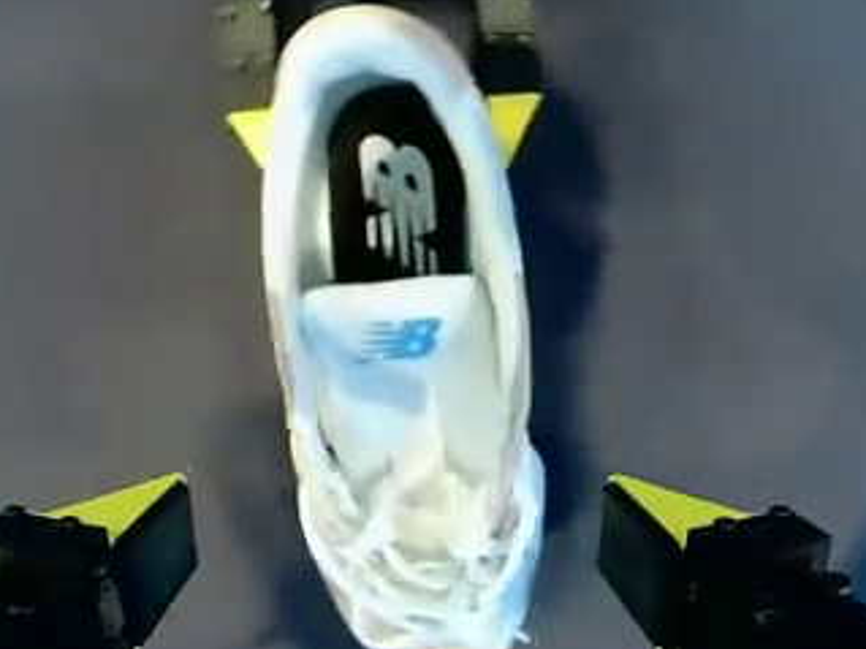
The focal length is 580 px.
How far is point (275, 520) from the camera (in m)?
0.274
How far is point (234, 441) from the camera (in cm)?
27.3
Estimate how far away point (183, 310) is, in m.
0.270
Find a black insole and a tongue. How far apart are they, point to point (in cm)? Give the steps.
Black insole: pixel (394, 186), depth ≈ 22.4 cm
Tongue: pixel (408, 384), depth ≈ 16.8 cm
Difference in the image plane ≈ 6.7 cm
Depth difference = 22.4 - 16.8 = 5.6 cm
Distance = √(difference in the image plane² + depth difference²) = √(6.7² + 5.6²) = 8.7 cm
